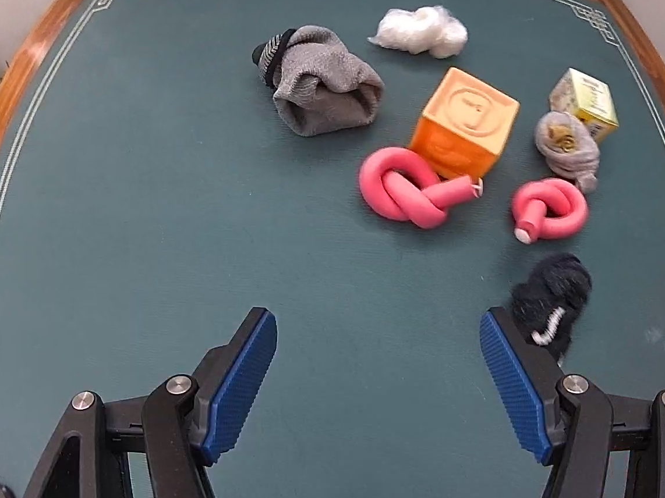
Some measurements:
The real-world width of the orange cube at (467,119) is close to 2.2 inches.
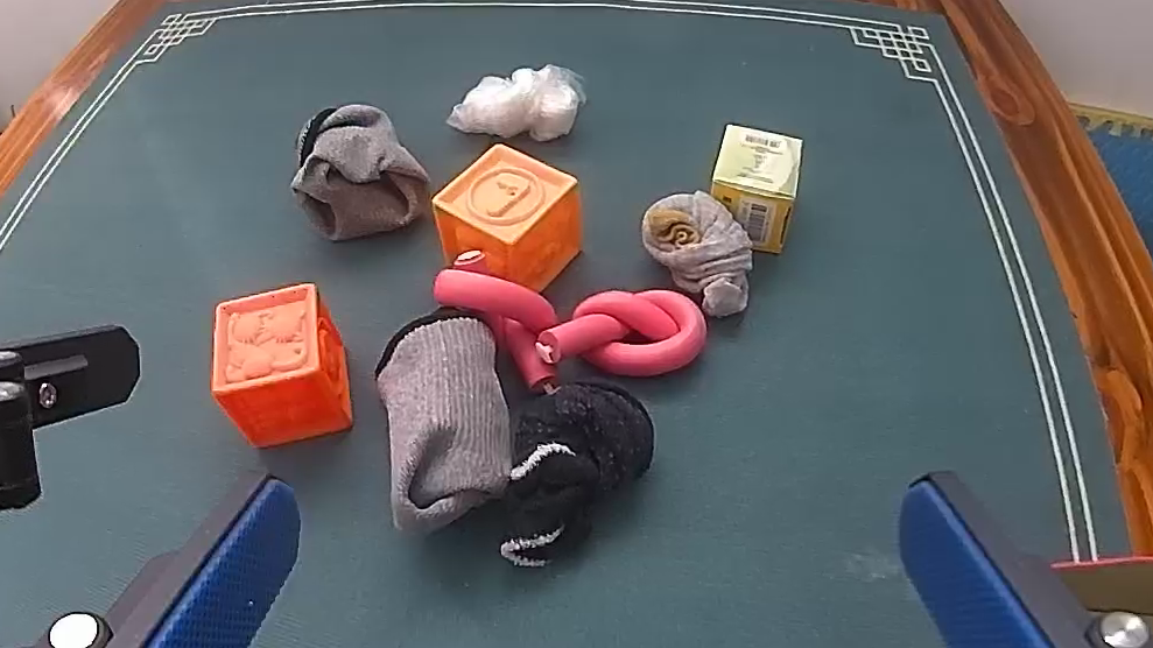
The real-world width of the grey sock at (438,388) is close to 2.0 inches.
